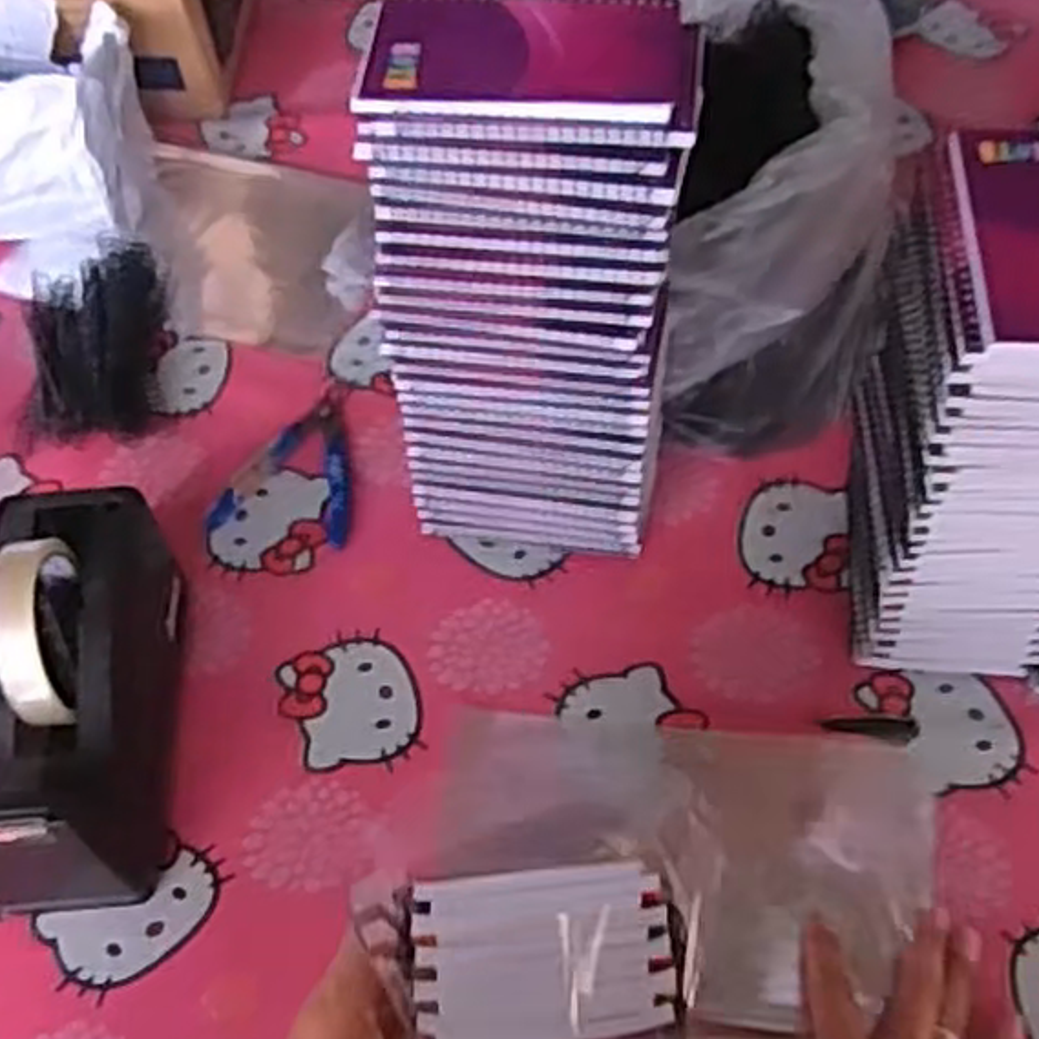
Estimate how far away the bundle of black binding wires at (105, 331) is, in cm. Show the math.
Opposite edges: (122, 245), (122, 438)
Physical span across the line of sight ≈ 12.6 cm
Span in pixels = 438 - 245 = 193 px
Focal length ≈ 1250 px
Distance from the camera = focal length · physical span / span in pixels = 1250 · 12.6 / 193 = 81.6 cm
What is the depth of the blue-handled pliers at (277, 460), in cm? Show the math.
Opposite edges: (329, 393), (330, 546)
Physical span across the line of sight ≈ 9.4 cm
Span in pixels = √((330 - 329)² + (546 - 393)²) = 153 px
Distance from the camera = focal length · physical span / span in pixels = 1250 · 9.4 / 153 = 76.8 cm
